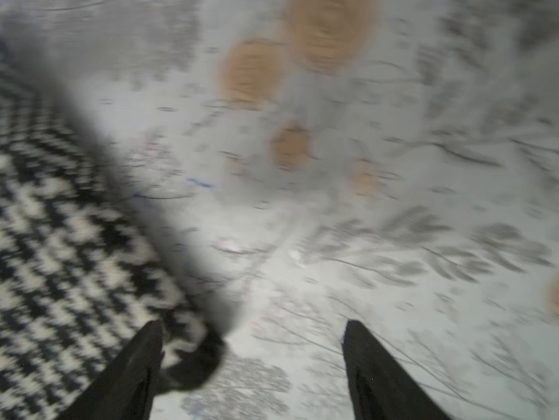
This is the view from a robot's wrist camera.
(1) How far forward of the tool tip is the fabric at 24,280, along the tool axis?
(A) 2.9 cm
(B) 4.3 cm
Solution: (B) 4.3 cm
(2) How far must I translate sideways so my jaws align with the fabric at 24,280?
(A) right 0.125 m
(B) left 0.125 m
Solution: (B) left 0.125 m
